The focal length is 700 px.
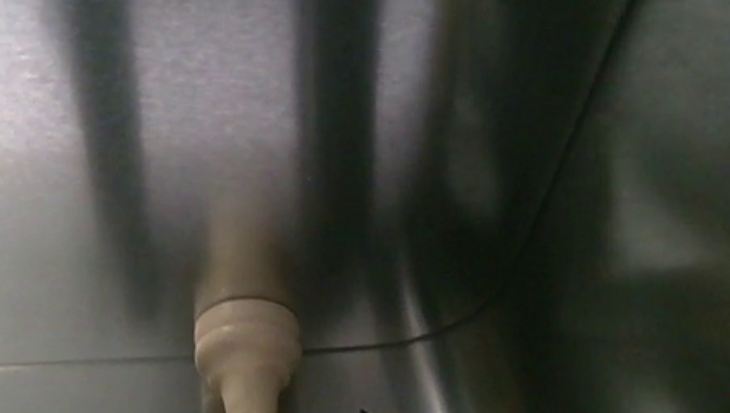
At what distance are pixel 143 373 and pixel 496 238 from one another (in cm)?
5.8

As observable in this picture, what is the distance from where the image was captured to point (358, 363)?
113 mm

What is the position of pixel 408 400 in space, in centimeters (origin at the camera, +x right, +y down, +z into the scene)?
(0.6, 3.0, 11.0)

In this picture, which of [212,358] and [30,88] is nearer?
[30,88]

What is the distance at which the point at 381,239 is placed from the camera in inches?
3.90

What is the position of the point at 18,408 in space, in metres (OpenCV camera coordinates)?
(-0.054, 0.032, 0.101)

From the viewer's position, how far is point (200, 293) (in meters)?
0.100

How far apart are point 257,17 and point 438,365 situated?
0.216 feet

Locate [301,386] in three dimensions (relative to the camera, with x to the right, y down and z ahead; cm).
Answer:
(-1.0, 2.8, 10.9)

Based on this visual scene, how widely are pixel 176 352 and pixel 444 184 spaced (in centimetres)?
5.1

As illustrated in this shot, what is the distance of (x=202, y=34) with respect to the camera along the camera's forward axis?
7.1 centimetres

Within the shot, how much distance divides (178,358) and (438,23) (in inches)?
2.64

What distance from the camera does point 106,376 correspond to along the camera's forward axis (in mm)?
106

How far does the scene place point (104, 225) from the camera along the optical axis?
0.287ft

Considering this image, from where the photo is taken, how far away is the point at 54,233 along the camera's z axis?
0.087m

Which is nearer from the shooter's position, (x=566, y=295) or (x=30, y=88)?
(x=30, y=88)

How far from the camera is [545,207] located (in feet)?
0.323

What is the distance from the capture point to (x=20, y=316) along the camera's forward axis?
9.7 cm

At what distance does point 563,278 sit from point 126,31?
2.46 inches

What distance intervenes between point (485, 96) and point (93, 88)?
0.146 ft

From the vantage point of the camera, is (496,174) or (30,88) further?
(496,174)
